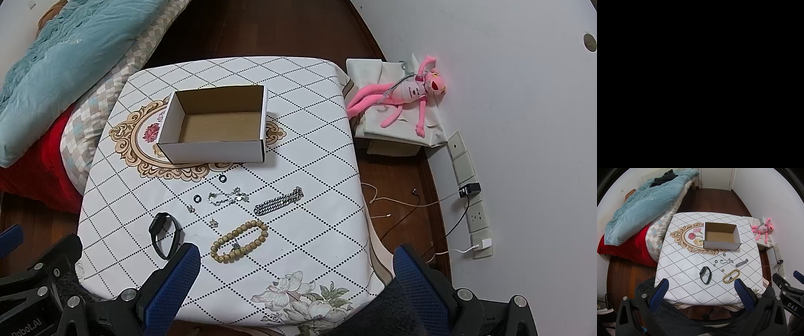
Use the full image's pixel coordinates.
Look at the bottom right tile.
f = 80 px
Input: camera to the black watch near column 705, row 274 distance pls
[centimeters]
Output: 35.3 cm
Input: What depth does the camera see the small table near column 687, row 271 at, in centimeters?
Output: 36.1 cm
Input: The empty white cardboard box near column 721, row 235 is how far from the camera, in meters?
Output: 0.431 m
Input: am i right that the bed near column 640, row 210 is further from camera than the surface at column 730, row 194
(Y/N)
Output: N
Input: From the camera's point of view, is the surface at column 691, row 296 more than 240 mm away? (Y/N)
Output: Y
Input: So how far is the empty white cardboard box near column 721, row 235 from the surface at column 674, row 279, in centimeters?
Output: 34.2 cm
